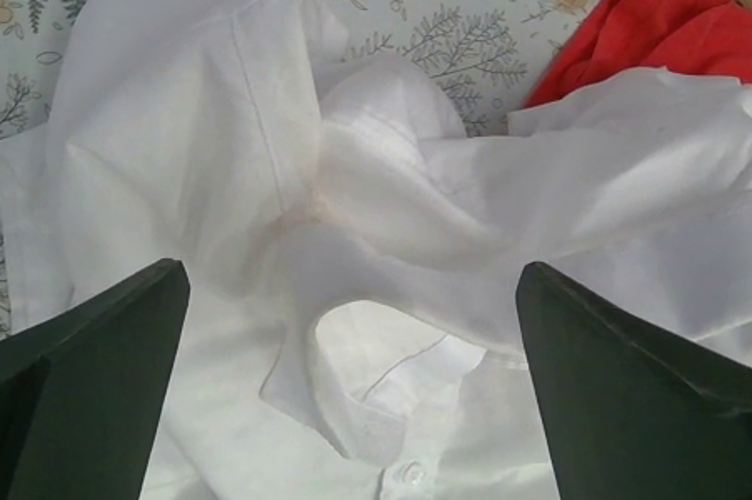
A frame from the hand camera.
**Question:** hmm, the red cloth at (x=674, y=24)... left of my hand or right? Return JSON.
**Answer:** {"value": "right"}

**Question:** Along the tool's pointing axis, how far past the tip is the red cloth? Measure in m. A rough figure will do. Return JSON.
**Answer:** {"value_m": 0.26}

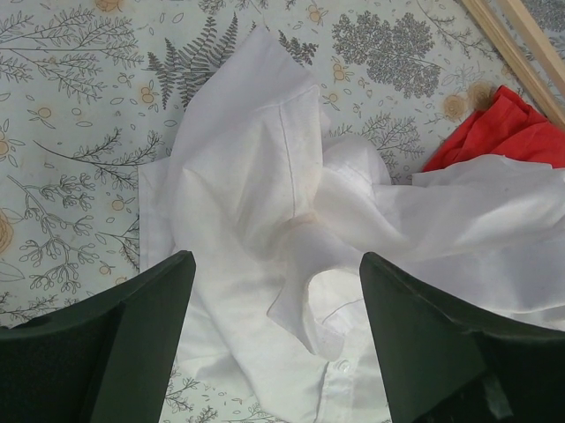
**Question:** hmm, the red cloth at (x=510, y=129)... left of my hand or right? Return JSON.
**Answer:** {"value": "right"}

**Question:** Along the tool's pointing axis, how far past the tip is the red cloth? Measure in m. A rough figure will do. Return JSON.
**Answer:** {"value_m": 0.23}

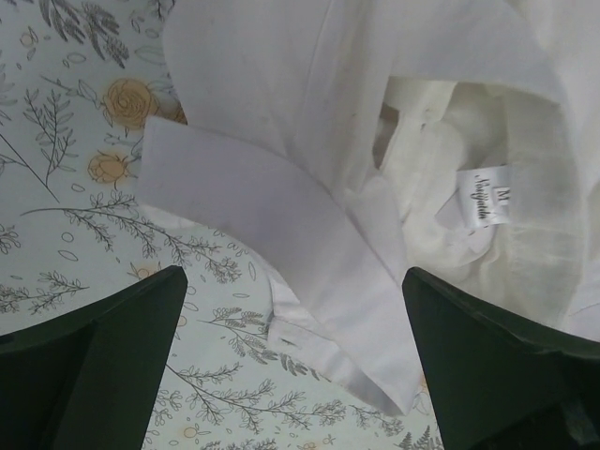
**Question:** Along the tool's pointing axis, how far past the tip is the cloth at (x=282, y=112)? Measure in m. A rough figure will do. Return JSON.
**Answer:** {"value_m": 0.07}

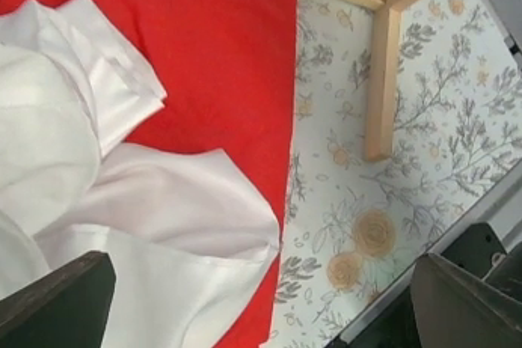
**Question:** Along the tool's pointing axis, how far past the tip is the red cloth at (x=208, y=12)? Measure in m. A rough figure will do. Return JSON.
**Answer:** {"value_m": 0.28}

